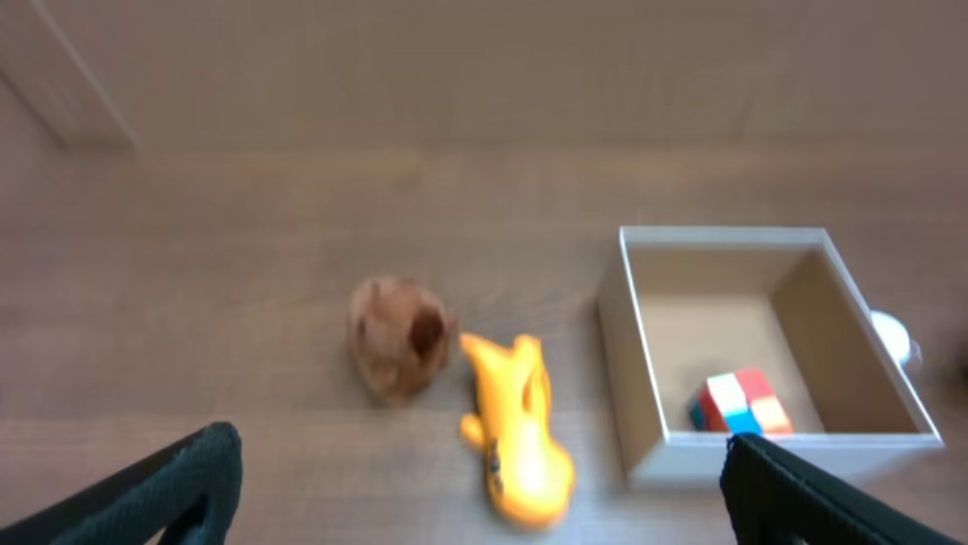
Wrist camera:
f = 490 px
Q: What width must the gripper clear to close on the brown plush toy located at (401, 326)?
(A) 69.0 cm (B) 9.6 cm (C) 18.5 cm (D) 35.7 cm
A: (B)
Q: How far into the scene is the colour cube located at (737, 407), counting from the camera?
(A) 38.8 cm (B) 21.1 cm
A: (A)
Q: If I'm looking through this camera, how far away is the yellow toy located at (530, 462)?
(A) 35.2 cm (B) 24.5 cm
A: (A)
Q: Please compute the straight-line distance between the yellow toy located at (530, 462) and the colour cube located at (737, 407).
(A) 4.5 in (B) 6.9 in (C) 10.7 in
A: (B)
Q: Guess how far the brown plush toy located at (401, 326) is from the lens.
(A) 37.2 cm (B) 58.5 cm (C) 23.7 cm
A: (A)
